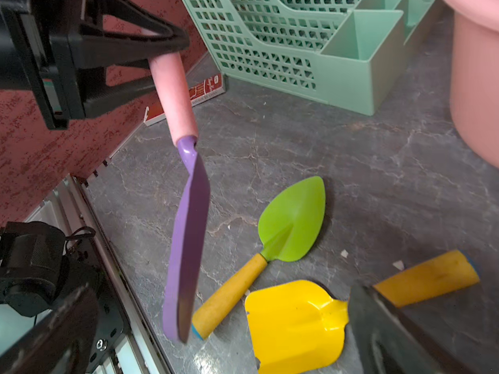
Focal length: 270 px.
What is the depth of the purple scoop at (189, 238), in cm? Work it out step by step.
True size ≈ 1.5 cm
Opposite edges: (172, 237), (203, 240)
Size in the image = √((203 − 172)² + (240 − 237)²) = 31 px
Distance = focal length × true size / size in the image = 270 × 1.5 / 31 = 13.1 cm
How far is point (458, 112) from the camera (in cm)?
27.1
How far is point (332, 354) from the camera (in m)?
0.24
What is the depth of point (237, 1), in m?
0.51
